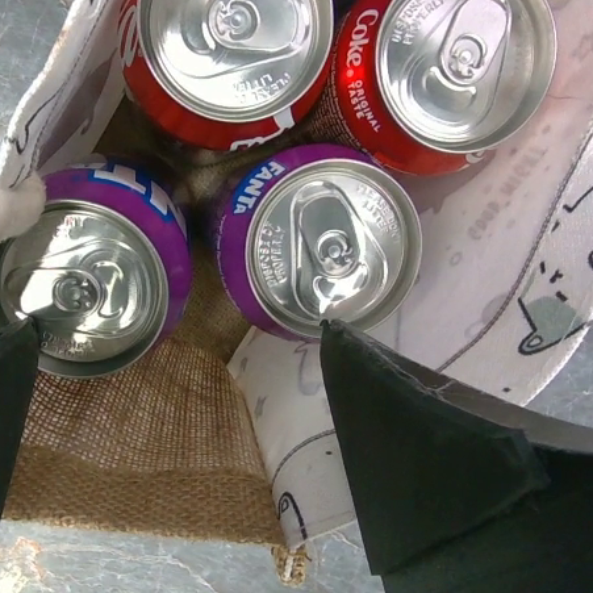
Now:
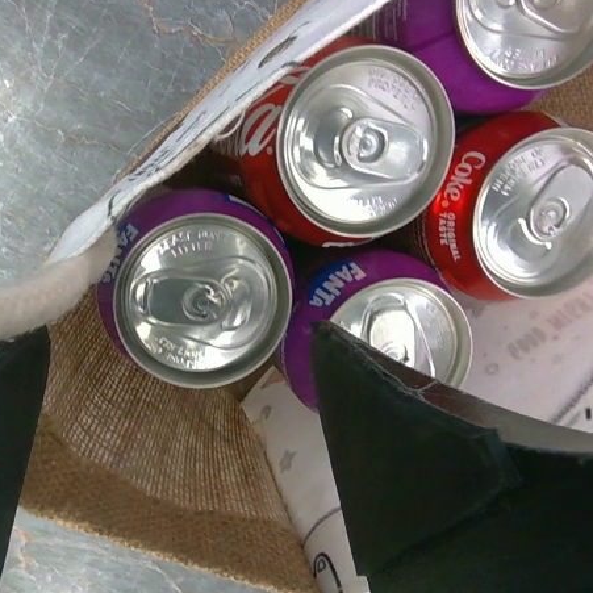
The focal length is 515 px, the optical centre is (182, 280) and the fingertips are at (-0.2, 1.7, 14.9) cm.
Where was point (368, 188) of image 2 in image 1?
[253, 67]
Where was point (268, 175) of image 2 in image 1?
[149, 81]
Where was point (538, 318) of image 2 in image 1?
[492, 191]
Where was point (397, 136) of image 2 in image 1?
[268, 4]
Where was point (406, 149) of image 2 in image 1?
[282, 16]
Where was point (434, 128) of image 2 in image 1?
out of view
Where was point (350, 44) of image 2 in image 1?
out of view
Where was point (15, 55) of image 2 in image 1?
out of view
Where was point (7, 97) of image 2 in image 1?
out of view
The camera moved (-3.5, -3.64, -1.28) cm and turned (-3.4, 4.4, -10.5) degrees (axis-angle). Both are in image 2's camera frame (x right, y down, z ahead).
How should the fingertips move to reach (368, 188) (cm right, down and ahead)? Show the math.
In image 1: (253, 67)
Lens distortion: small
Without the rotation = (253, 67) rotated by (3.4, -4.4, 10.5) degrees = (255, 46)
Parallax in y = 46 - 188 = -142 px
Pixels from centre = 46 - 280 = -234 px
Depth = (focal length * move down - pixels from centre * move ahead) / parallax = (515 * (-3.64) - (-234) * (-1.28)) / (-142) = (-1874.6 - 299.52) / (-142) = -2174.12 / (-142) = 15.3 cm
Right of the camera = (x - centre x) * depth / focal length = (368 - 182) * 15.3 / 515 = 5.5 cm
Down from the camera = (y - centre y) * depth / focal length = (188 - 280) * 15.3 / 515 = -2.7 cm
From the fingertips = (right, down, depth) - fingertips = (5.5, -2.7, 15.3) - (-0.2, 1.7, 14.9) = (5.7, -4.4, 0.4) cm
Between the fingers? no
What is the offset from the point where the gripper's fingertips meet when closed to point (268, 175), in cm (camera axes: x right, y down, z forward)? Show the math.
In image 1: (149, 81)
Lens distortion: small
Without the rotation = (149, 81) rotated by (3.4, -4.4, 10.5) degrees = (149, 38)
Parallax in y = 38 - 175 = -137 px
Pixels from centre = 38 - 280 = -242 px
Depth = (focal length * move down - pixels from centre * move ahead) / parallax = (515 * (-3.64) - (-242) * (-1.28)) / (-137) = (-1874.6 - 309.76) / (-137) = -2184.36 / (-137) = 15.9 cm
Right of the camera = (x - centre x) * depth / focal length = (268 - 182) * 15.9 / 515 = 2.7 cm
Down from the camera = (y - centre y) * depth / focal length = (175 - 280) * 15.9 / 515 = -3.2 cm
From the fingertips = (right, down, depth) - fingertips = (2.7, -3.2, 15.9) - (-0.2, 1.7, 14.9) = (2.9, -4.9, 1.0) cm
Between the fingers? no
